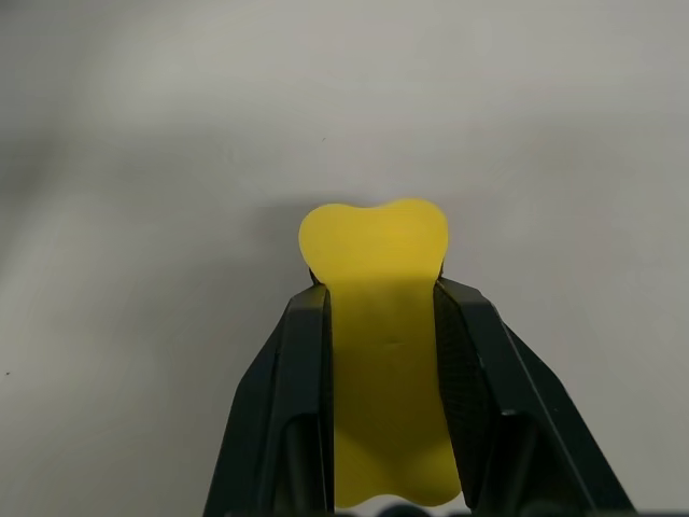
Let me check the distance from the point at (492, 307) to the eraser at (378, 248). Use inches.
Around 1.2 in, point to point.
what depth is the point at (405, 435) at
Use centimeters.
The point at (405, 435) sits about 8.5 cm away.
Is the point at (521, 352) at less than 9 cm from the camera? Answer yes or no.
yes
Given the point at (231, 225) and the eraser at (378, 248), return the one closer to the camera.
The eraser at (378, 248) is nearer the lens.
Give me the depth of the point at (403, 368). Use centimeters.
About 8.9 cm from the camera.
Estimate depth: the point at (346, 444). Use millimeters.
Depth: 85 mm.
